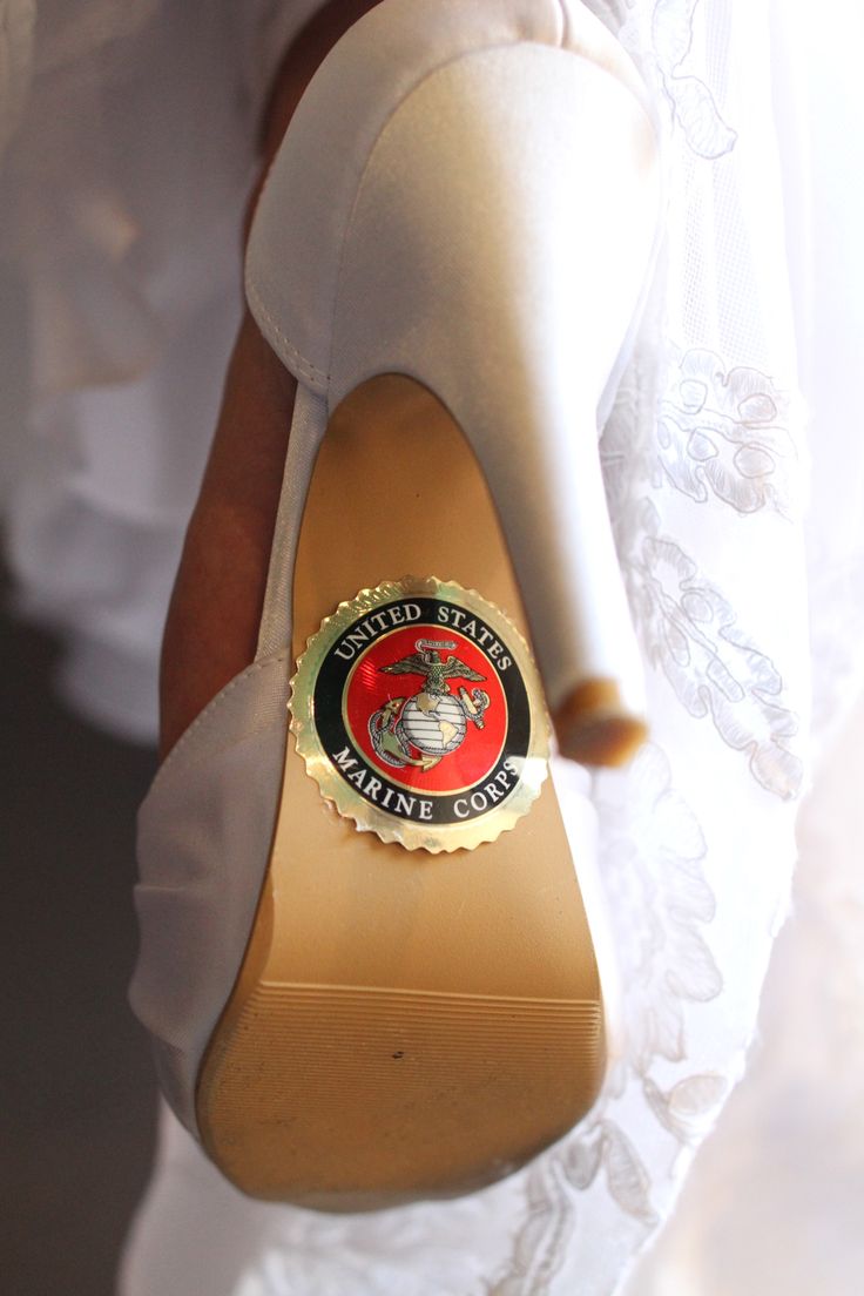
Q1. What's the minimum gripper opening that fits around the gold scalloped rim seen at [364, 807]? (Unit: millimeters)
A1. 51 mm.

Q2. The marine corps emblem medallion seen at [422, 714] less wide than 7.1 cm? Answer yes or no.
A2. Yes.

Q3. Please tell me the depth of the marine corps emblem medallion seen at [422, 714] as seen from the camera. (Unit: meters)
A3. 0.352 m.

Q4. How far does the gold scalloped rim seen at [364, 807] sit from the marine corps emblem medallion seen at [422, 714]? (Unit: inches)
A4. 0.8 in.

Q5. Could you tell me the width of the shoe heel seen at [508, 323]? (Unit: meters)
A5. 0.060 m.

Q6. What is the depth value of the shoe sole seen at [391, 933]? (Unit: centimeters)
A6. 33.8 cm.

